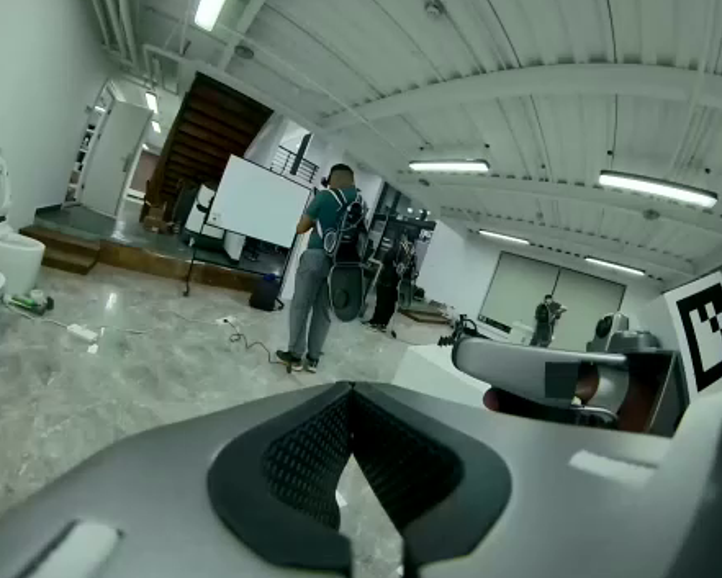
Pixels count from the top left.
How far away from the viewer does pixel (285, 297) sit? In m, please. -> It's about 3.435 meters away.
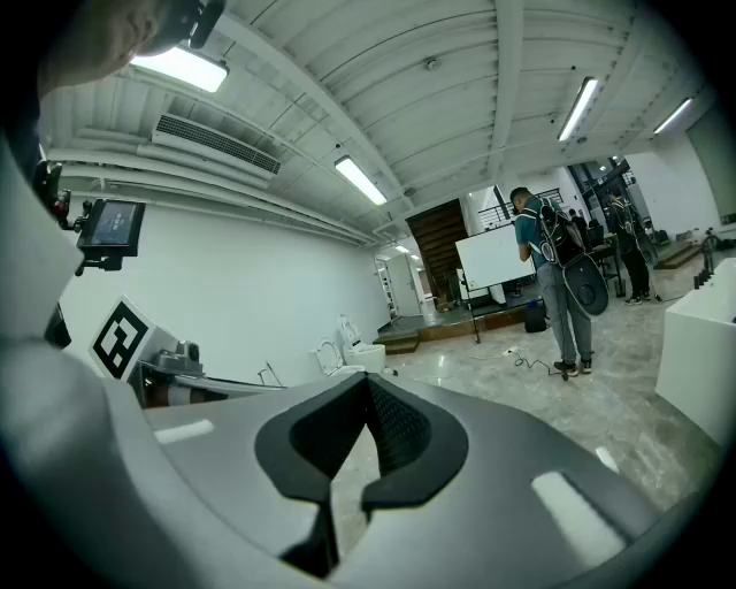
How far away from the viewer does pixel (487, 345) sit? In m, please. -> It's about 2.185 meters away.
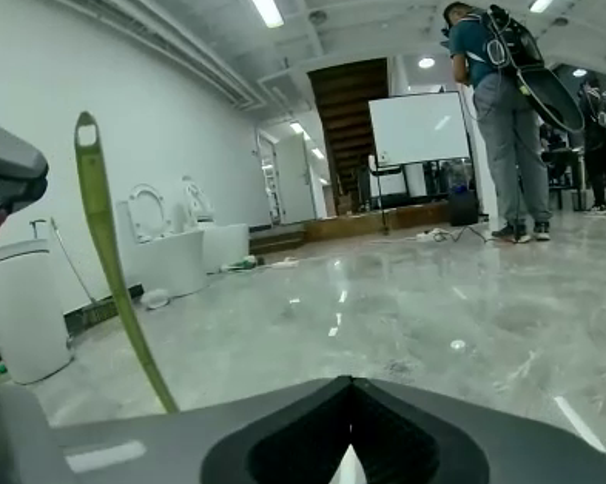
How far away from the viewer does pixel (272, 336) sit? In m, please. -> It's about 0.642 meters away.
